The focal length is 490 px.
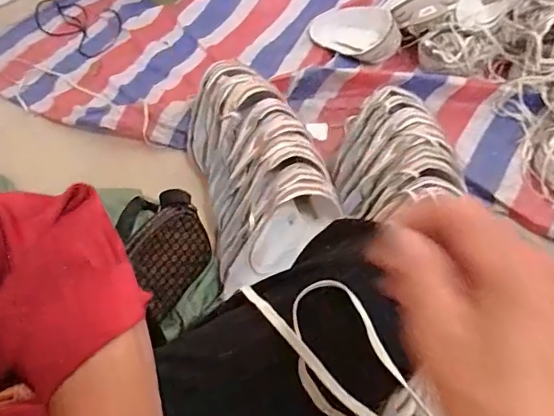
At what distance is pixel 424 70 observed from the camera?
4.077ft

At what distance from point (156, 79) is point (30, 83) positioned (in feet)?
1.165

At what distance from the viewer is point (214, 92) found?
104.1cm

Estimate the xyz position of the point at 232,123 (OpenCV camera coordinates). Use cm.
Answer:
(-9.3, -17.5, 99.2)

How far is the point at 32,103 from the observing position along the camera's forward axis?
123.7 centimetres

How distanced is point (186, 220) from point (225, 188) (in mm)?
107

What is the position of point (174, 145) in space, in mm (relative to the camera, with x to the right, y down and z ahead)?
(-242, -148, 1120)

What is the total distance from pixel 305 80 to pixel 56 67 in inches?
29.48

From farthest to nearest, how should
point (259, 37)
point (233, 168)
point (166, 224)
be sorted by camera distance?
point (259, 37), point (233, 168), point (166, 224)

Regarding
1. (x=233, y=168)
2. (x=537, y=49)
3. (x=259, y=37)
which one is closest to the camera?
(x=233, y=168)

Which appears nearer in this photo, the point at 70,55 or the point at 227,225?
the point at 227,225

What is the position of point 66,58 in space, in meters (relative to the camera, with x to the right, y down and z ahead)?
(-0.629, -0.446, 1.376)

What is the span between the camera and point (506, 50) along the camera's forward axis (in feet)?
4.267

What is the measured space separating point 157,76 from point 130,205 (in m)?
0.553

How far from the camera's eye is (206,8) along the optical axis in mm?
1463

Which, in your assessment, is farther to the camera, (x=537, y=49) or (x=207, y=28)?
(x=207, y=28)

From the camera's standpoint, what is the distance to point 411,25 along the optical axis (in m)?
1.257

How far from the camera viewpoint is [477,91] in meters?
1.204

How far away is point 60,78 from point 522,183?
116.8 centimetres

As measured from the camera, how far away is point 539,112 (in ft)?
3.933

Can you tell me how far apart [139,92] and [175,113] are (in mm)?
234

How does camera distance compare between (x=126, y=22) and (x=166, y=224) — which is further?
(x=126, y=22)

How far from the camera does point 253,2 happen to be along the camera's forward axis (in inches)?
56.64
